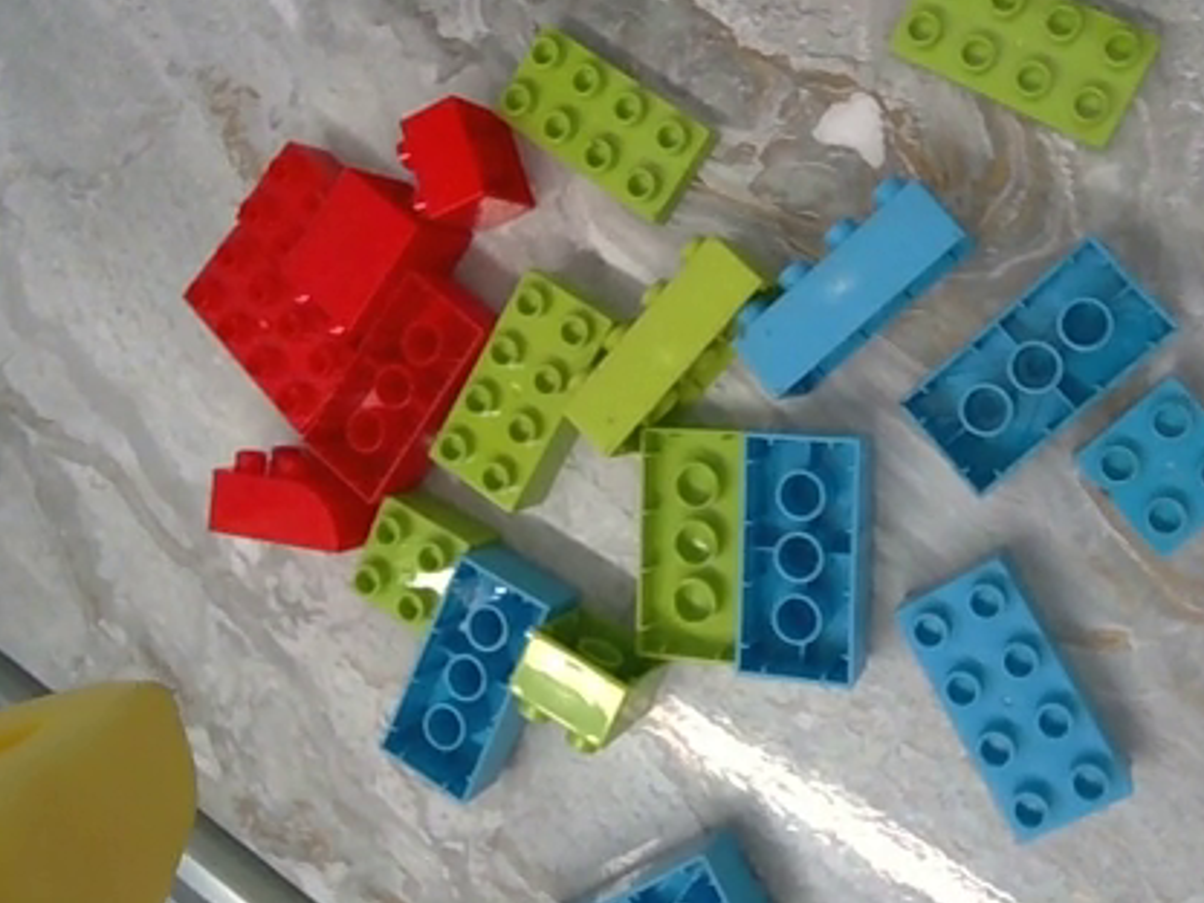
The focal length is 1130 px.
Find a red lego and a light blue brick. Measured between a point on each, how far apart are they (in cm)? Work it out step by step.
Red lego: pixel (458, 151), depth ≈ 32.0 cm
Light blue brick: pixel (1173, 470), depth ≈ 26.9 cm
Gap in the image plane ≈ 20.1 cm
Depth gap = 32.0 − 26.9 = 5.1 cm
Total distance = √(gap in the image plane² + depth gap²) = √(20.1² + 5.1²) = 20.7 cm
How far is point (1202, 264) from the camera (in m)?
0.288
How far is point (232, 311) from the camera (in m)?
0.355
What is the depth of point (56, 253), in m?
0.403
